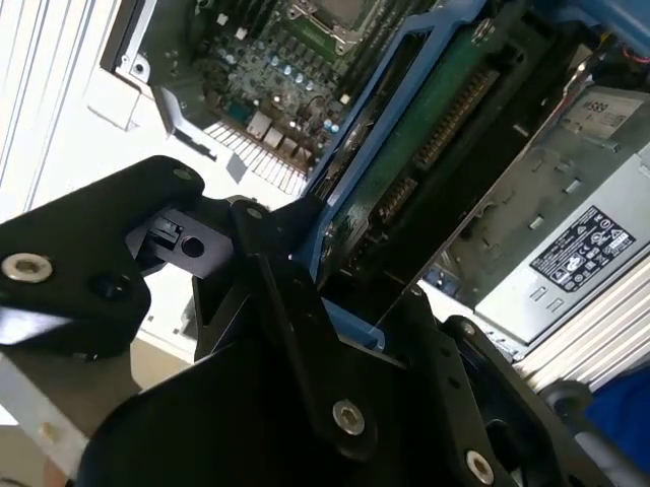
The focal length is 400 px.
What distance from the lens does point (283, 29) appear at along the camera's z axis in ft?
1.289

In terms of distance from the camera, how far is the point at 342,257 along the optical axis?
4.98 inches

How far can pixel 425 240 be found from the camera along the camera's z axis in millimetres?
119

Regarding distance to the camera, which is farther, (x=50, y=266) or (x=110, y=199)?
(x=110, y=199)

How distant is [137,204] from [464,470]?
0.085 metres

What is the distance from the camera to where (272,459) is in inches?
2.48

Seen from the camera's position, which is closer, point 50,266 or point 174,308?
point 50,266

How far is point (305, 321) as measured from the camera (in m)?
0.082

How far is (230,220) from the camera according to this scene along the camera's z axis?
11.3 centimetres

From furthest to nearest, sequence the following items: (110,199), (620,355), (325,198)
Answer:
(620,355) > (325,198) > (110,199)

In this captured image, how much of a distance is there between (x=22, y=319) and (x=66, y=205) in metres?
0.029

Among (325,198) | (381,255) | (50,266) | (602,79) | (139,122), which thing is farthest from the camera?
(602,79)

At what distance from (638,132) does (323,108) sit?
271 millimetres

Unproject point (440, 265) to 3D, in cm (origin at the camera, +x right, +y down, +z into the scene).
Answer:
(11.1, 2.3, 38.1)

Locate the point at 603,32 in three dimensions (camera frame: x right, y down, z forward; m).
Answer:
(0.068, -0.051, 0.097)

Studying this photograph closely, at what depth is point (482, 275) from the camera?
0.362 metres

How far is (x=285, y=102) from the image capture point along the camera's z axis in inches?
16.60

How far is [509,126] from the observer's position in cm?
10.7

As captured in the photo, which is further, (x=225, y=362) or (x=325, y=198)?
(x=325, y=198)

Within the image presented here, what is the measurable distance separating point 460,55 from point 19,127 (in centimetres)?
54.6

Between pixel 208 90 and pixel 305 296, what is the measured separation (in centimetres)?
38.2

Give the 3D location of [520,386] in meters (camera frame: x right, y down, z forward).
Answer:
(0.052, 0.038, 0.105)

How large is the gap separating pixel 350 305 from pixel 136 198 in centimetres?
7.0
